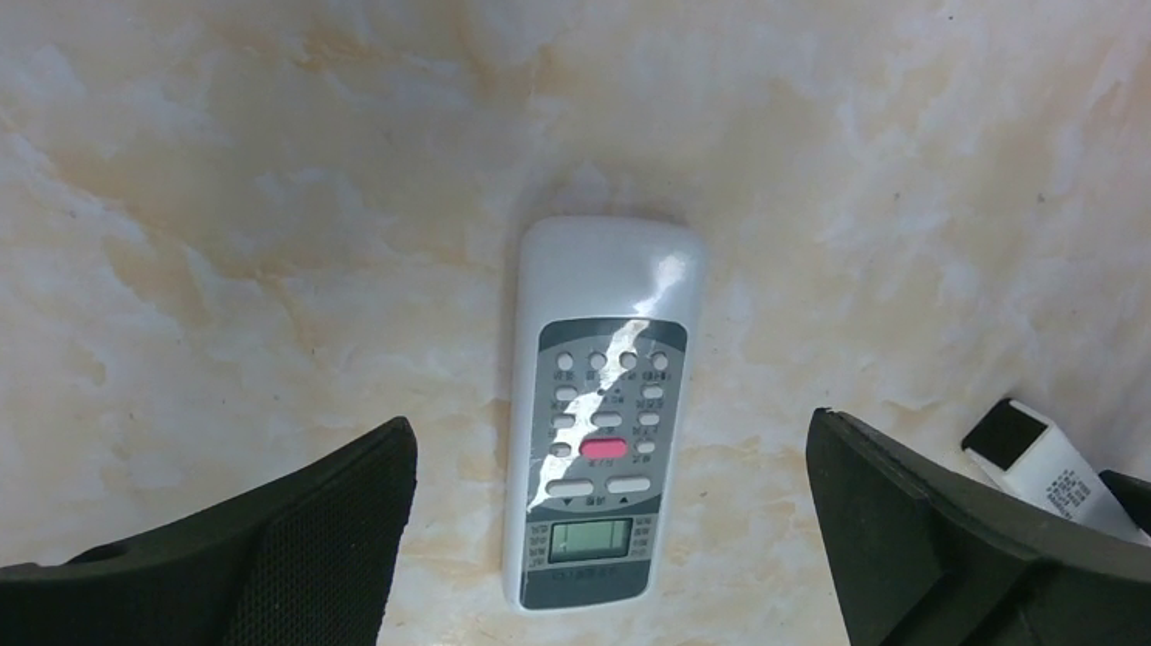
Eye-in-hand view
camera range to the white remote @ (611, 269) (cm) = 19
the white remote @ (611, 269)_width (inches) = 2
